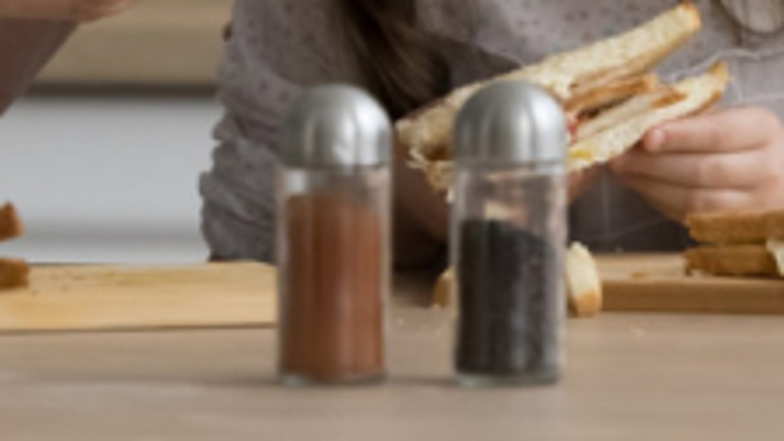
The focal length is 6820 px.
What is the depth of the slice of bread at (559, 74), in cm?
265.8
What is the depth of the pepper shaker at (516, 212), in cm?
241.1
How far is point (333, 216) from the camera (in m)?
2.41
